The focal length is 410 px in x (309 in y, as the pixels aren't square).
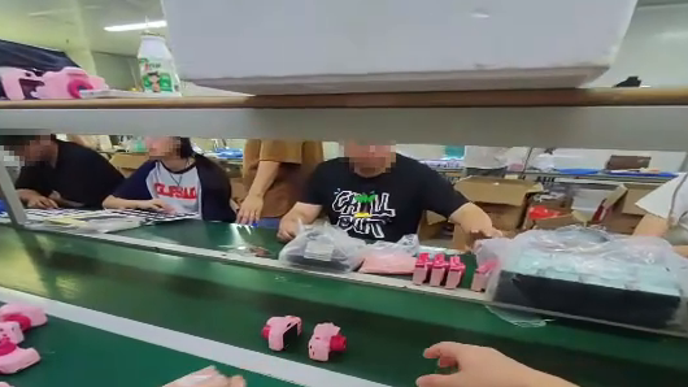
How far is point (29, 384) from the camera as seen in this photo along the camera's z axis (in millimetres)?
518

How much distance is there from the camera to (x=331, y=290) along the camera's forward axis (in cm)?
98.7

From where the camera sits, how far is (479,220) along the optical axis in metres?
1.366

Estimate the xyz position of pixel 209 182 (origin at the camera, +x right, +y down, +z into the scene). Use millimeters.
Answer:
(-617, -48, 1995)

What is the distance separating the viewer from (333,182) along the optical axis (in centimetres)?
167.1

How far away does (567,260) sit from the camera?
84.5cm

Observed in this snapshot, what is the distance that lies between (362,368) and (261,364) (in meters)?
0.942

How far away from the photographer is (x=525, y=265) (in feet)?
2.765

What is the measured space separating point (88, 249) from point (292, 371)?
1.295m

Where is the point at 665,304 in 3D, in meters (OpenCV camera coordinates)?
(0.611, 0.268, 0.721)

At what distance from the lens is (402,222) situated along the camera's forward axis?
61.68 inches

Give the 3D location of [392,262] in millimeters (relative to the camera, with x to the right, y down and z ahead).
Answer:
(124, 230, 1035)

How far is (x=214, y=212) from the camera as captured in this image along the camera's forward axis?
195.5 centimetres

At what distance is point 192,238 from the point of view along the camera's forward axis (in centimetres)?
194.9
